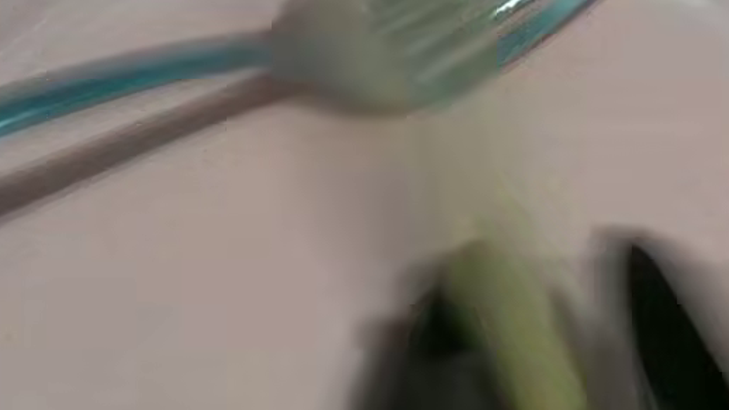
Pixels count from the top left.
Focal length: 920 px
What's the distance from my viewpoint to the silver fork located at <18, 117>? 152 mm
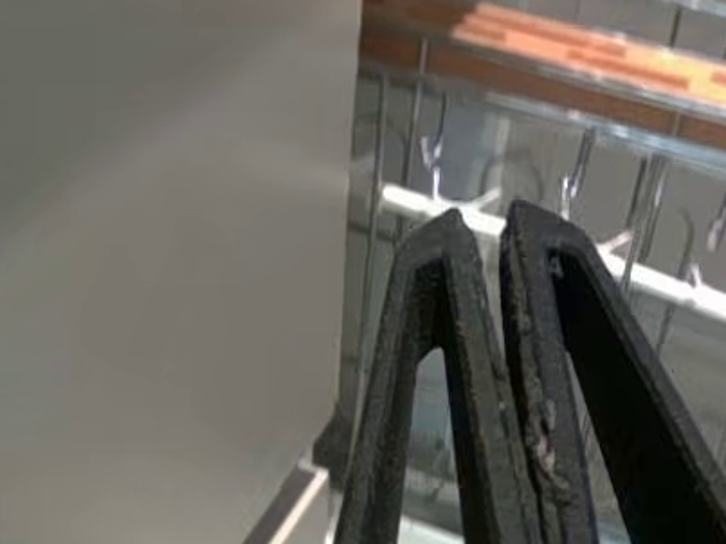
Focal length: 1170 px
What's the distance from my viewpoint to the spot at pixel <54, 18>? 259 mm
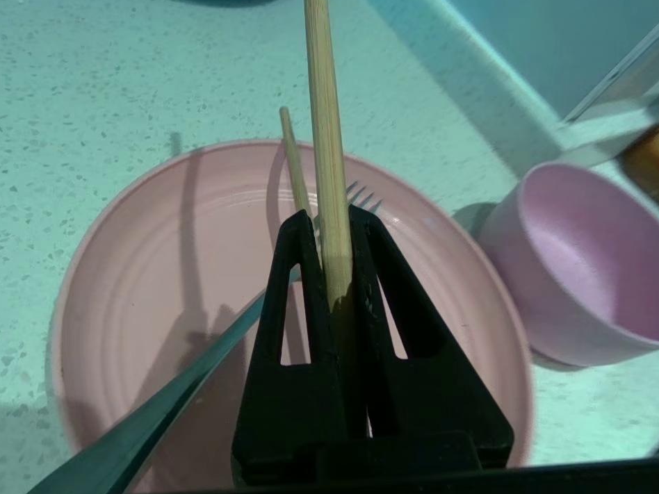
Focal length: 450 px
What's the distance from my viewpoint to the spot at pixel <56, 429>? 151 mm
